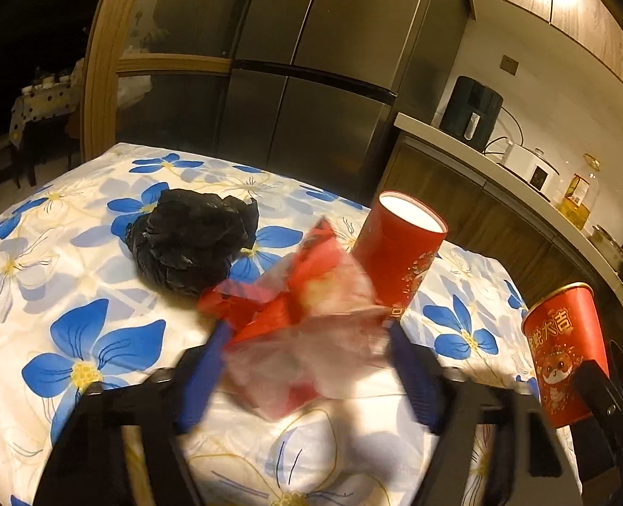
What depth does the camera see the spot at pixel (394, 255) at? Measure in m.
Roughly 0.154 metres.
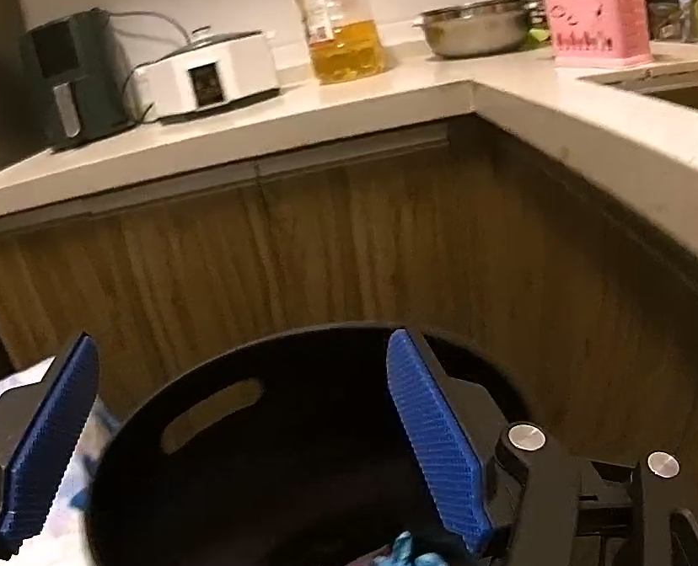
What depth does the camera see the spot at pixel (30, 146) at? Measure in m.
Roughly 1.067 metres.
